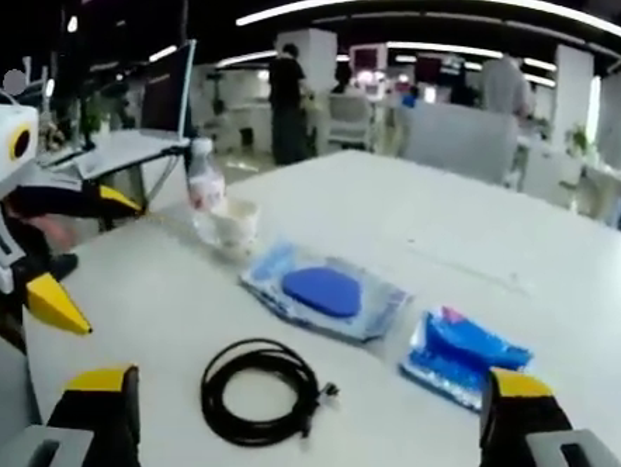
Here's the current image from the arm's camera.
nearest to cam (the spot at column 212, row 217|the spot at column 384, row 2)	The spot at column 212, row 217
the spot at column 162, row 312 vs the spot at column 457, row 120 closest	The spot at column 162, row 312
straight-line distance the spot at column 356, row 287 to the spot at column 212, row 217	23 cm
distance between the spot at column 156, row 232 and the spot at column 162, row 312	25 cm
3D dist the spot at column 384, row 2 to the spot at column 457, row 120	444 cm
